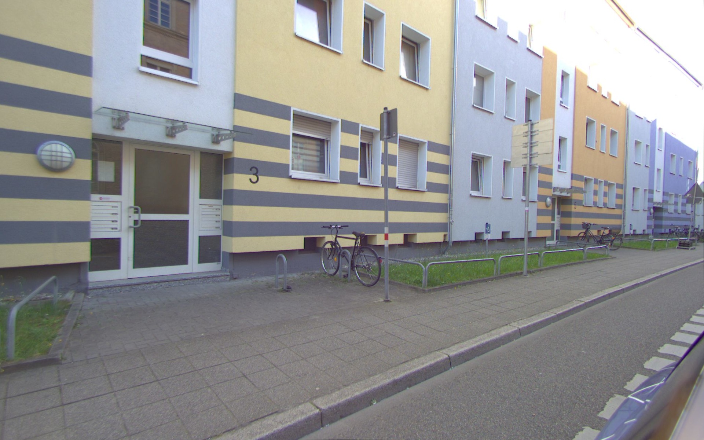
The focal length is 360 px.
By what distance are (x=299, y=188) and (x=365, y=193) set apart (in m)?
1.85

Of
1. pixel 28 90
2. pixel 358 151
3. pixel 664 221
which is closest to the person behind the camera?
pixel 28 90

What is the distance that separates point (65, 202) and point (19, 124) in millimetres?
1061

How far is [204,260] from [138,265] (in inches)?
40.8

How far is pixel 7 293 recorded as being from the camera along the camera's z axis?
15.3 ft

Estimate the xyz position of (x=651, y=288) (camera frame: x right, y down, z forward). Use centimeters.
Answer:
(656, 151, 786)

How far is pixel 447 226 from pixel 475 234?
1.54 m

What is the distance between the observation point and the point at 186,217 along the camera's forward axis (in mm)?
6419

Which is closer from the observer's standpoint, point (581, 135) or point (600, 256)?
point (600, 256)

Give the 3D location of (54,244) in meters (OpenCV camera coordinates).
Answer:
(-3.92, 0.36, 4.86)

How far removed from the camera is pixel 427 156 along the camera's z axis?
10.2 meters

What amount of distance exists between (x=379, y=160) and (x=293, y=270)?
3423 millimetres

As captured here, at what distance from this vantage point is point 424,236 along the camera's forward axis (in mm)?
10218

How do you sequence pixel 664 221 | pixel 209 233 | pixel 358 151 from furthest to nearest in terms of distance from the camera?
pixel 664 221 > pixel 358 151 > pixel 209 233

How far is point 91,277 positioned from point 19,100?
2.50 metres

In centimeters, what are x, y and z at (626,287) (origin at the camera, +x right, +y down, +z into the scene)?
(592, 147, 771)

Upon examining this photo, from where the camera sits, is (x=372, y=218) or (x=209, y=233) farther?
(x=372, y=218)

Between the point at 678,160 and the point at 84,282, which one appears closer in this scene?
the point at 84,282

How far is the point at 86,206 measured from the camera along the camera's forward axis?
16.8 feet

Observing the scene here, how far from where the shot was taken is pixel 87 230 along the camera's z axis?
201 inches

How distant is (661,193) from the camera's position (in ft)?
80.4

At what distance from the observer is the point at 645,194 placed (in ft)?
74.1

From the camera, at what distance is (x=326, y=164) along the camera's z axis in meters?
8.34
